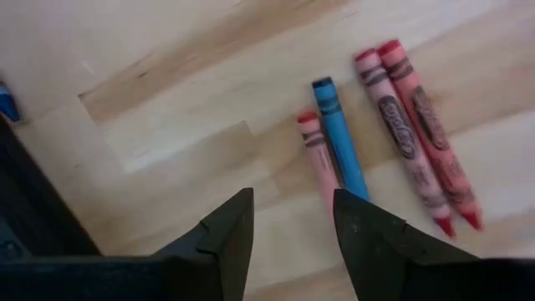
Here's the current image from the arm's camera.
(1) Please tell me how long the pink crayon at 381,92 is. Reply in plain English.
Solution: The actual length of the pink crayon at 381,92 is close to 0.089 m.
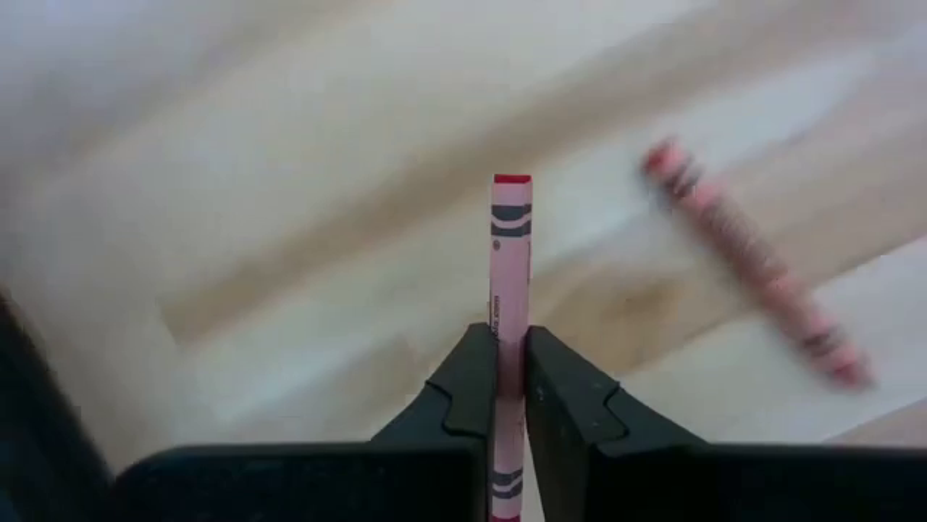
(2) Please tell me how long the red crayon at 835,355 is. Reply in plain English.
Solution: The actual length of the red crayon at 835,355 is close to 0.092 m.
